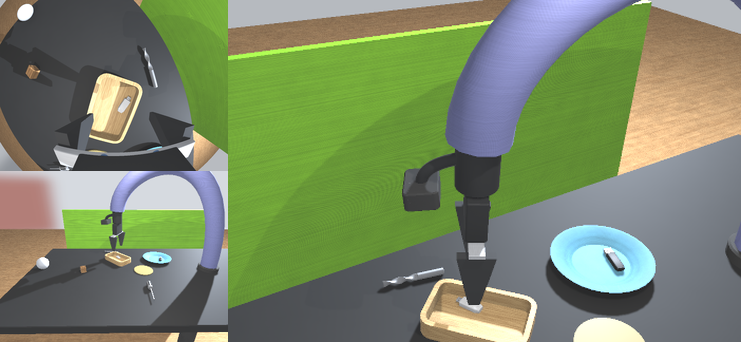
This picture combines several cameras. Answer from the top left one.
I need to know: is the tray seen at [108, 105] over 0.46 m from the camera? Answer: no
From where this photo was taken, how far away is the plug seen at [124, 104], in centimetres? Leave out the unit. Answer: 18.7
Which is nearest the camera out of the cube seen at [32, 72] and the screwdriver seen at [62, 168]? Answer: cube
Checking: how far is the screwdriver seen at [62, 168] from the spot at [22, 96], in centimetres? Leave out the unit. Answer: 25.9
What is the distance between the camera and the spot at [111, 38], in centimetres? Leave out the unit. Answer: 18.4
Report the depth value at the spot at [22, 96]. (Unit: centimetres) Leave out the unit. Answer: 18.6
